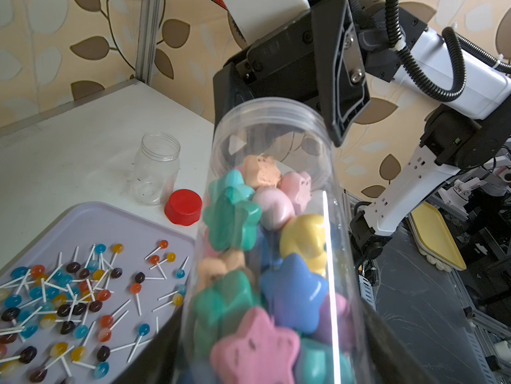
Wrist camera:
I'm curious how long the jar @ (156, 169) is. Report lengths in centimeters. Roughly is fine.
14 cm

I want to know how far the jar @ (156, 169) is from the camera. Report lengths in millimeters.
395 mm

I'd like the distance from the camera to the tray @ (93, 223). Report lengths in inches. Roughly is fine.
15 in

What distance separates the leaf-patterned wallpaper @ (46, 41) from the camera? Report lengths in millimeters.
444 mm

